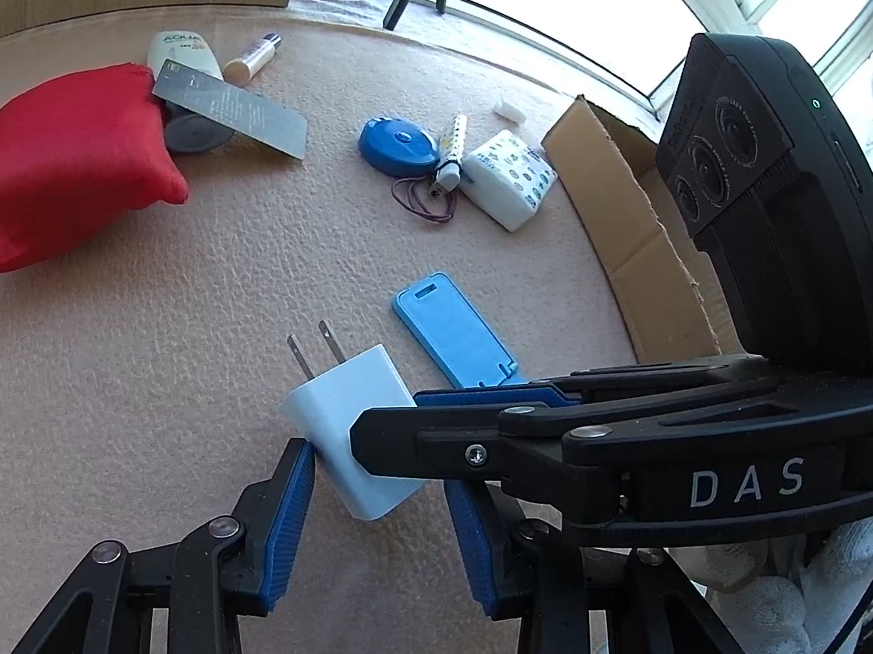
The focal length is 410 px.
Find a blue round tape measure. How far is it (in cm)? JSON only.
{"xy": [396, 147], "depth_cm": 22.3}
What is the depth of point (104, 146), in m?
0.12
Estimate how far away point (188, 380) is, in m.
0.14
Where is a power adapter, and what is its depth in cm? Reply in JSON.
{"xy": [323, 409], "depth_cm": 11.3}
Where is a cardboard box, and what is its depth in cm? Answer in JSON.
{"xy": [667, 290], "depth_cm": 21.6}
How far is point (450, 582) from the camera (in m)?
0.14
